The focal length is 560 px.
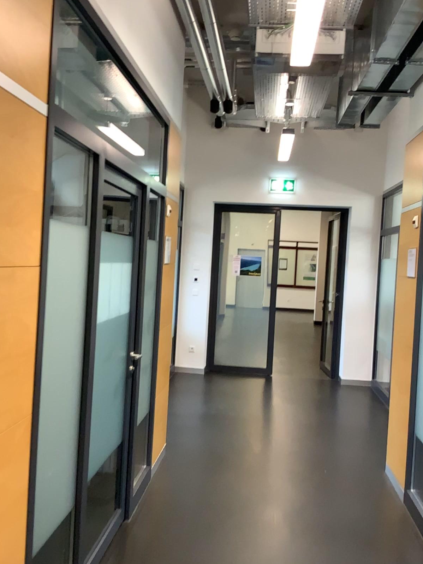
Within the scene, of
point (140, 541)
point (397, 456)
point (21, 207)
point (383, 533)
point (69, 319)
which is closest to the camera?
point (21, 207)

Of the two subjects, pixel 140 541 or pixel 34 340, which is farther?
pixel 140 541

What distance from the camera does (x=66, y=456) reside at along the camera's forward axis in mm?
2327

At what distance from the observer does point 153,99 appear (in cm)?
347

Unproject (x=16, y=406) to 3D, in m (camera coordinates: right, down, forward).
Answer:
(-0.61, 0.39, 1.79)

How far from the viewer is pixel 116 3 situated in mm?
2625

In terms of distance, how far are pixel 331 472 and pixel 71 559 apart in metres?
2.28

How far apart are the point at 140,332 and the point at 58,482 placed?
1.79 metres

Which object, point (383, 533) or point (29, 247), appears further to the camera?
point (383, 533)

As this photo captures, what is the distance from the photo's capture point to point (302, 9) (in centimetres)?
267

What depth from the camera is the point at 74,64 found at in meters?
4.46

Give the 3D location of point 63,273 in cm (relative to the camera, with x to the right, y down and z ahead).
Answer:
(-59, -3, 224)

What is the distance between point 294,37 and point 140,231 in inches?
63.7

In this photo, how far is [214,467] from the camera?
14.4ft

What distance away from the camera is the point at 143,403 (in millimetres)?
4042

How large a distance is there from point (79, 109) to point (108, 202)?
89 centimetres

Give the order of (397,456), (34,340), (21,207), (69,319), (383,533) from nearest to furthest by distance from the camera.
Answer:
(21,207) < (34,340) < (69,319) < (383,533) < (397,456)

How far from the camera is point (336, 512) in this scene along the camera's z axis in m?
3.73

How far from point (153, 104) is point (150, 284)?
1.23 metres

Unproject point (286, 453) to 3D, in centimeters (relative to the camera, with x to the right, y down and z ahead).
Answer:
(62, 143, 472)

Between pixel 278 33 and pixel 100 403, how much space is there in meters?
2.73

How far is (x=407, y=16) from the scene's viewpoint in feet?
10.1
